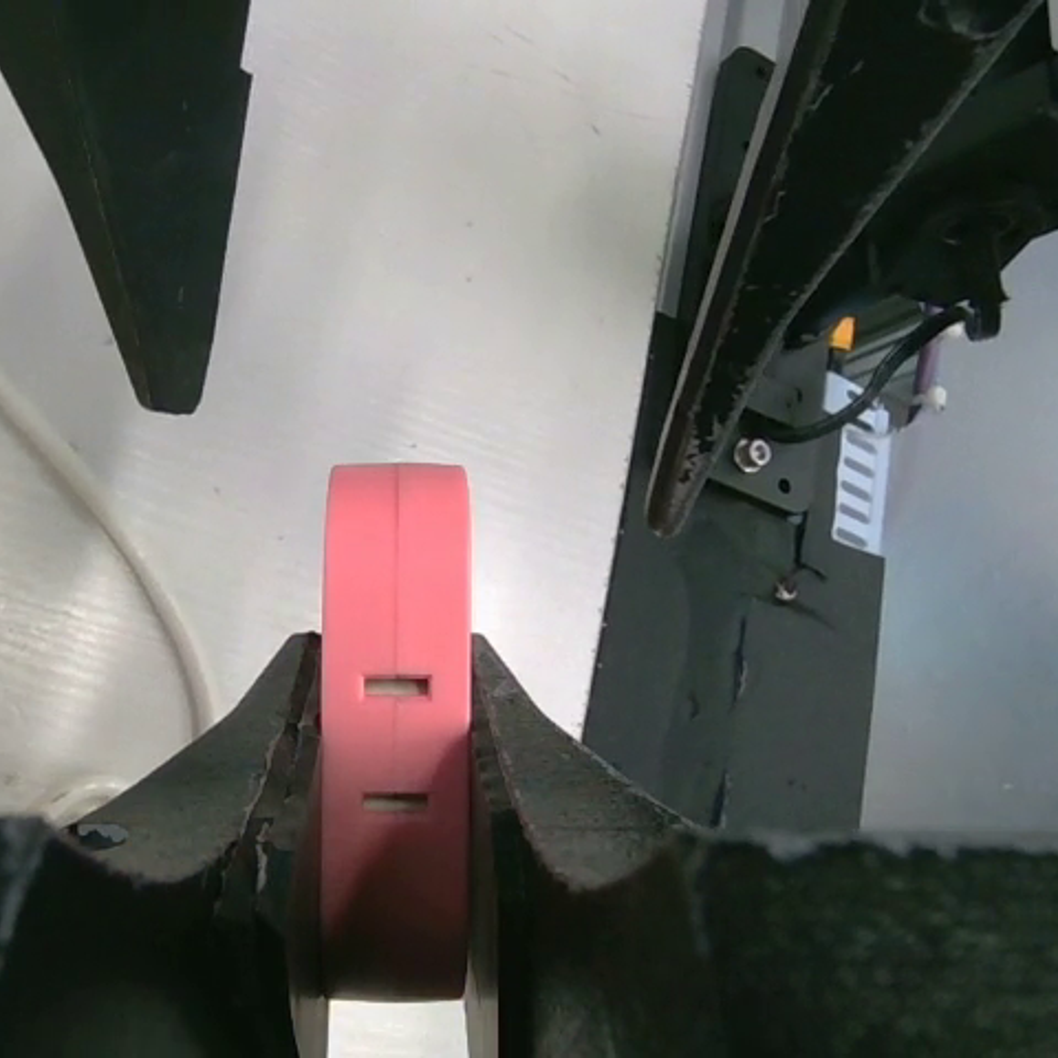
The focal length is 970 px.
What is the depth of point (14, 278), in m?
0.288
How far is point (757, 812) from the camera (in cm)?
35.2
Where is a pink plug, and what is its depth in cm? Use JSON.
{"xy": [397, 530], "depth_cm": 11.4}
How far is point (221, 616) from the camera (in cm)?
28.6
